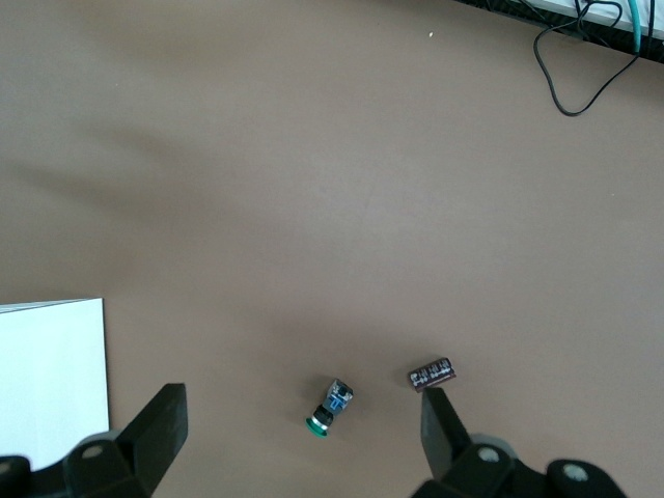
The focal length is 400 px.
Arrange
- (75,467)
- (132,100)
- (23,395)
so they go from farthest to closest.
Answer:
1. (132,100)
2. (23,395)
3. (75,467)

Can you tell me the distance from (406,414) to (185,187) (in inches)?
19.09

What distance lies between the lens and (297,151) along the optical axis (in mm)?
609

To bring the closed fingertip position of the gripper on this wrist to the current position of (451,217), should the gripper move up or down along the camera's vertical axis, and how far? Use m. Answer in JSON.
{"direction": "up", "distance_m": 0.109}

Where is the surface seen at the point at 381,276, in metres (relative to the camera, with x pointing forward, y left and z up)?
(0.601, -0.070, -0.038)

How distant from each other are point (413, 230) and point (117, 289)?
1.549 ft

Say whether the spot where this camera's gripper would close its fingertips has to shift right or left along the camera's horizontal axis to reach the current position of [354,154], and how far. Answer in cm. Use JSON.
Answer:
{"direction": "right", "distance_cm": 4.0}

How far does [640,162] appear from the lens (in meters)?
0.570

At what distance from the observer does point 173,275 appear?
0.626 metres

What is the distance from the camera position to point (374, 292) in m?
0.602

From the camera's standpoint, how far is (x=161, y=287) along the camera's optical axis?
2.061ft

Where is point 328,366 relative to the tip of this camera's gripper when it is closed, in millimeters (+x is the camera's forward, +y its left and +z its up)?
(446, -1, -116)

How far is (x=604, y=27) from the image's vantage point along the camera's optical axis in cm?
58.4

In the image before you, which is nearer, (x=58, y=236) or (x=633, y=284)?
(x=633, y=284)

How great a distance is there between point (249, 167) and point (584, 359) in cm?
57.2

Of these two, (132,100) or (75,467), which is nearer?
(75,467)

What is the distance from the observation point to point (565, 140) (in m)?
0.578

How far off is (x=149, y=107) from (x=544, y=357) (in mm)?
710

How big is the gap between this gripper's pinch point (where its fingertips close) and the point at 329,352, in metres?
0.455

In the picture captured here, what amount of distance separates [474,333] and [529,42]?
0.435 m

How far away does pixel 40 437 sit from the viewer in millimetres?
494

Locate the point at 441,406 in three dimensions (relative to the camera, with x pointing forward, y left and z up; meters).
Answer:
(0.129, -0.035, -0.050)

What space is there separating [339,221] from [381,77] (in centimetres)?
22.4

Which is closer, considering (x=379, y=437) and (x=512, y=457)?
(x=512, y=457)

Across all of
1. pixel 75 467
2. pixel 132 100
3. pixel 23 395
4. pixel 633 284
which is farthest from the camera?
pixel 132 100

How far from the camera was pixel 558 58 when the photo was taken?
0.578 m

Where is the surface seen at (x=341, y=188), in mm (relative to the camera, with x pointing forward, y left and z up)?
(604, -11, 94)
